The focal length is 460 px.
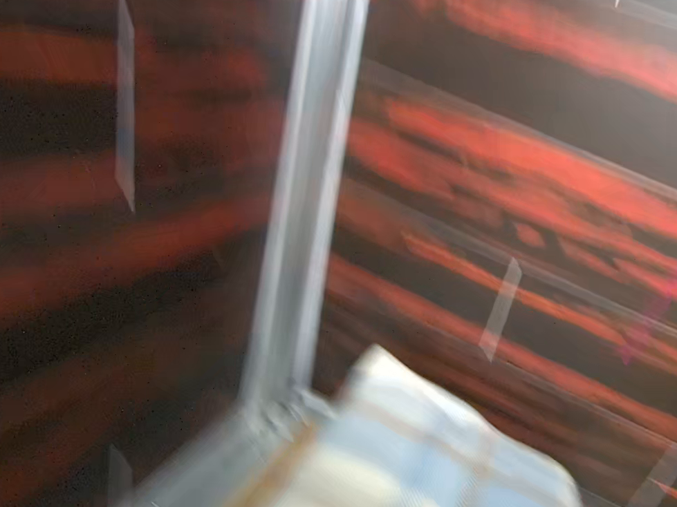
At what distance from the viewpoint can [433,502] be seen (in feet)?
1.106

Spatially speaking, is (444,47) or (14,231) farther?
(444,47)

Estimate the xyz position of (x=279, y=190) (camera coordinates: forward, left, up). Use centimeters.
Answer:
(51.0, 5.2, 5.9)

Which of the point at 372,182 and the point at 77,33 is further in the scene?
the point at 372,182

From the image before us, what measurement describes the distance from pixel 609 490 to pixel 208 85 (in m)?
0.522

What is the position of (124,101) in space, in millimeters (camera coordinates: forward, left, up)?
(340, 126, 88)

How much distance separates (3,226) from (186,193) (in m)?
0.125

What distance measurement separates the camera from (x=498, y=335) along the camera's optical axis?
0.456m

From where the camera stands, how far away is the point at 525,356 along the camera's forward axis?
0.446m

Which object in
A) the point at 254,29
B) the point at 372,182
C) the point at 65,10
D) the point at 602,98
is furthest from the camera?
the point at 372,182

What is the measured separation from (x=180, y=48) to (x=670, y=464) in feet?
1.774

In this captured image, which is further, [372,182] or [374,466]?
[372,182]

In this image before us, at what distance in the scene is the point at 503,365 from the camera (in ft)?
1.514

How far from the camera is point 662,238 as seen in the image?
347 millimetres

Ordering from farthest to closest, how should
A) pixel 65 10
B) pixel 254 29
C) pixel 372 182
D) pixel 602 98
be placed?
pixel 372 182
pixel 254 29
pixel 602 98
pixel 65 10

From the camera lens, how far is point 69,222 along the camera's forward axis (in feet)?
1.117

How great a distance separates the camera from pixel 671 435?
0.383 metres

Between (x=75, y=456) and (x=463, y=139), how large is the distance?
1.306ft

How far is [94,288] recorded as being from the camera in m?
0.371

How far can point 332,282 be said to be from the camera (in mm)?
550

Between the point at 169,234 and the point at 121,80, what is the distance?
0.383ft

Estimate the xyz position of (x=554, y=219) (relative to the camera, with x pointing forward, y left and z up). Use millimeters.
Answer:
(396, -200, 29)

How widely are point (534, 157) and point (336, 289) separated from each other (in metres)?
0.263
